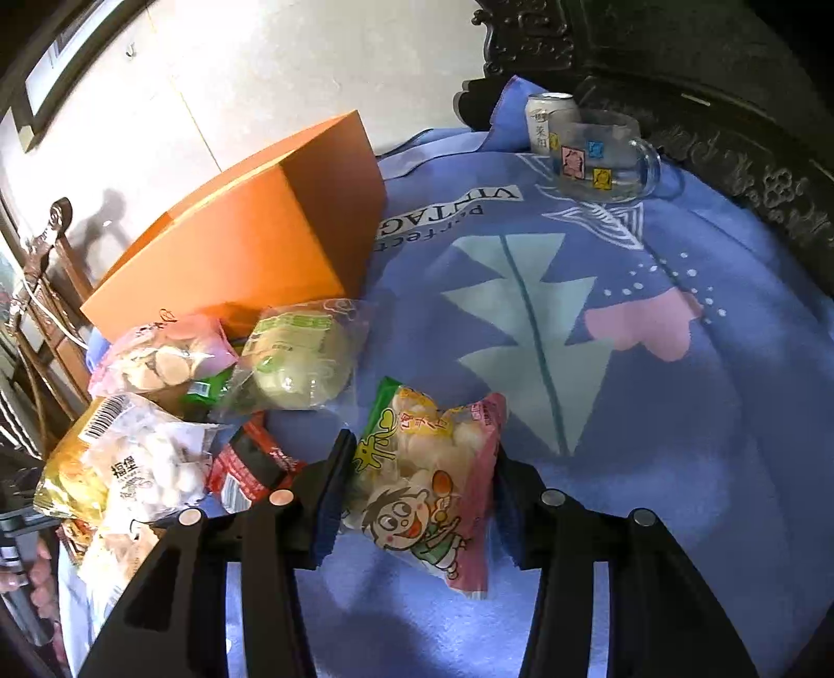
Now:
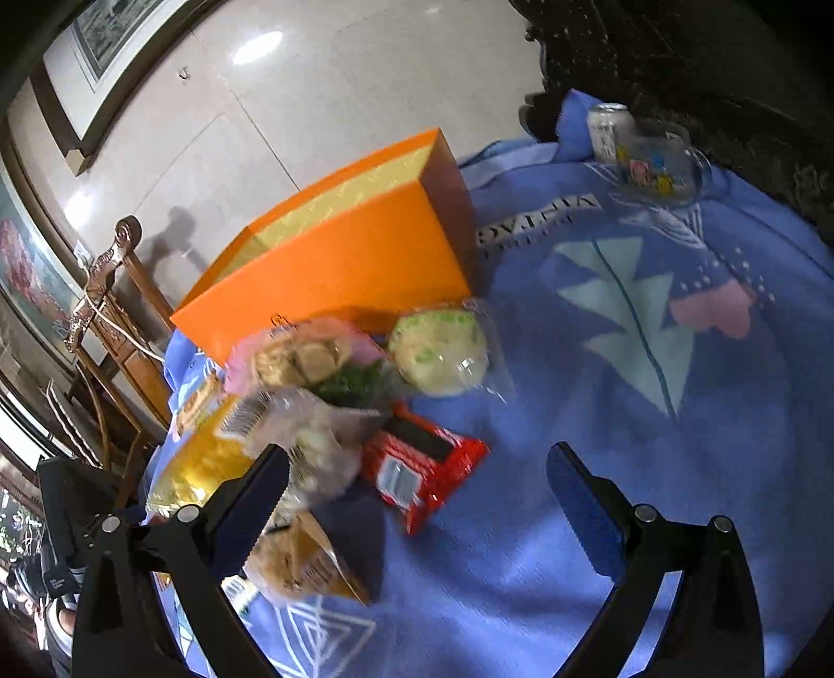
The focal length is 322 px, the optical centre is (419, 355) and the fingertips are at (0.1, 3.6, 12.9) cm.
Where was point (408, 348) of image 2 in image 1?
[256, 355]
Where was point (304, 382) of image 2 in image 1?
[163, 386]
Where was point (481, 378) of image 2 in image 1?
[336, 392]
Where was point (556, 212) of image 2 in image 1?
[469, 203]
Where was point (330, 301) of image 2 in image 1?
[211, 297]
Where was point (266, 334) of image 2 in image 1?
[135, 333]
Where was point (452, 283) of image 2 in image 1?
[325, 280]
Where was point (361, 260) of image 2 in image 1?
[234, 253]
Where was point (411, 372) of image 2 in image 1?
[257, 381]
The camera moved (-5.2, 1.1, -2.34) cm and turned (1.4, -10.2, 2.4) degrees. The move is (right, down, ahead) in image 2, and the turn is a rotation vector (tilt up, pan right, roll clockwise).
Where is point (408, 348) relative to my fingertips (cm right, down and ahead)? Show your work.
Match in image 1: (256, 355)
Lens distortion: too large to triangulate
Depth by eye ≈ 19.6 cm
Right of the camera = (x - centre x) * depth / focal length = (408 - 419) * 19.6 / 322 = -0.7 cm
Down from the camera = (y - centre y) * depth / focal length = (348 - 355) * 19.6 / 322 = -0.4 cm
From the fingertips = (right, down, depth) - fingertips = (-0.7, -0.4, 19.6) - (0.1, 3.6, 12.9) = (-0.8, -4.0, 6.7) cm
Between the fingers? no
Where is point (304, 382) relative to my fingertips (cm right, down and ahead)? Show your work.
Match in image 1: (163, 386)
Lens distortion: too large to triangulate
Depth by eye ≈ 19.3 cm
Right of the camera ≈ -7.2 cm
Down from the camera ≈ 1.7 cm
From the fingertips = (right, down, depth) - fingertips = (-7.2, 1.7, 19.3) - (0.1, 3.6, 12.9) = (-7.3, -1.9, 6.4) cm
Between the fingers? no
